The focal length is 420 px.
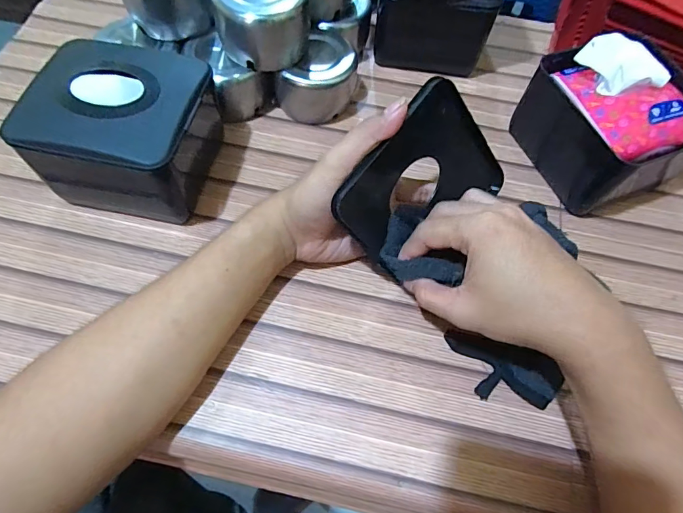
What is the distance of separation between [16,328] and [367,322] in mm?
274

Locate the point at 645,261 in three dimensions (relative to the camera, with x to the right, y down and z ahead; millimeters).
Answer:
(269, 5, 376)

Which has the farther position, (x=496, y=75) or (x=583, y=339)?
(x=496, y=75)

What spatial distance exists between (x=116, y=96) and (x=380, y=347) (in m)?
0.271

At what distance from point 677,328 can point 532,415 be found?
156mm

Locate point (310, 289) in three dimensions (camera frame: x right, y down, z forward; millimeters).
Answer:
(-26, 28, 345)

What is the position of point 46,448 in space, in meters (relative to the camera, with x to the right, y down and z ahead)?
(-0.162, 0.105, 0.222)

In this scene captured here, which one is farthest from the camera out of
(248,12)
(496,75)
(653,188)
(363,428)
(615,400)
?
(496,75)

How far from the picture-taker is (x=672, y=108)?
1.191 ft

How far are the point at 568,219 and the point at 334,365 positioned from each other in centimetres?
25.9

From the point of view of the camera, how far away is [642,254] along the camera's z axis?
0.379 meters

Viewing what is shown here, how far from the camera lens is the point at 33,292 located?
32.9 cm

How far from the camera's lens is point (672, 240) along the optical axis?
387mm

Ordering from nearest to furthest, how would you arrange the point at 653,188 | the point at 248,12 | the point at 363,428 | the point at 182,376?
the point at 182,376 → the point at 363,428 → the point at 248,12 → the point at 653,188

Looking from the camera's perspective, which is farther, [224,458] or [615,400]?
[224,458]

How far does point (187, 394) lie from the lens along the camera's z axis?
0.914 ft

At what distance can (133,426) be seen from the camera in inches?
9.86

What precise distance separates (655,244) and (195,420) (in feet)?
1.374

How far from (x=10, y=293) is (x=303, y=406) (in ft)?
0.821

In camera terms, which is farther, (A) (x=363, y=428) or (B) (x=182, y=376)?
(A) (x=363, y=428)

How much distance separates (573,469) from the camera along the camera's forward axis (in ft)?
0.954

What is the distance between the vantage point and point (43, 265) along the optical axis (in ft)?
1.107

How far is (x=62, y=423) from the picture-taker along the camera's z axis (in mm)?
227
